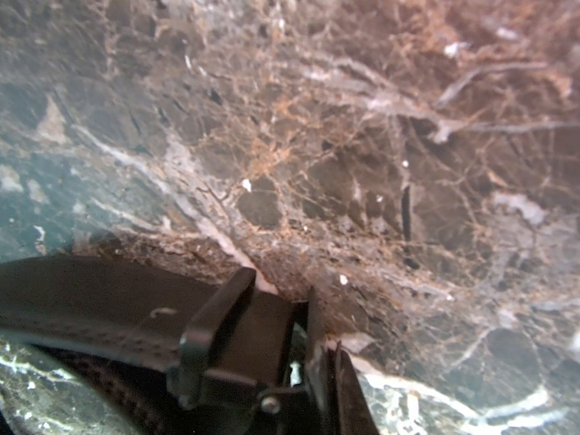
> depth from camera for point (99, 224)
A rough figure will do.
11 cm
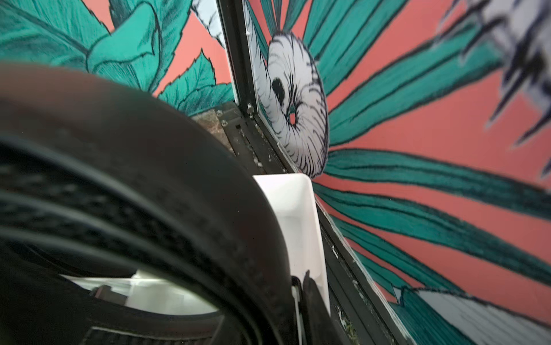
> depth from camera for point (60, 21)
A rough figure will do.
23 cm
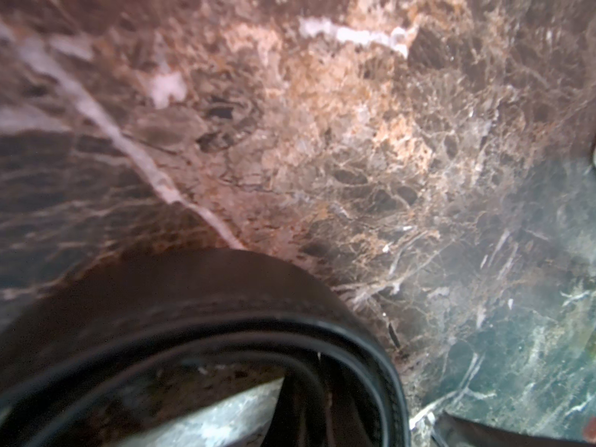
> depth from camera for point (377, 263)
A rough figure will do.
10 cm
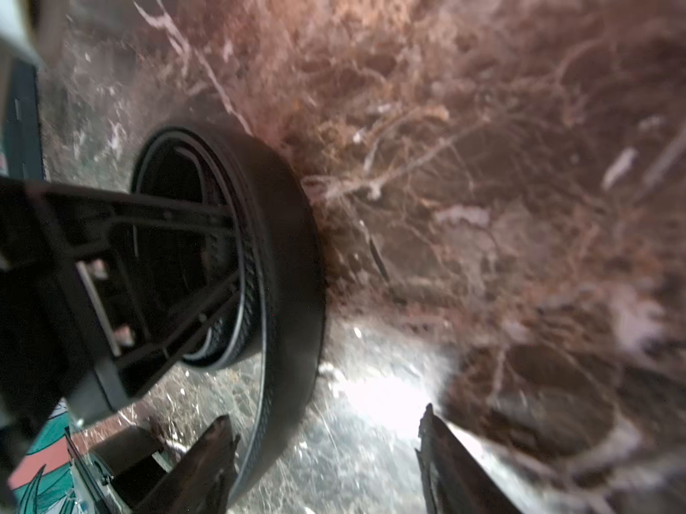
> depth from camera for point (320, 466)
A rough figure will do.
14 cm
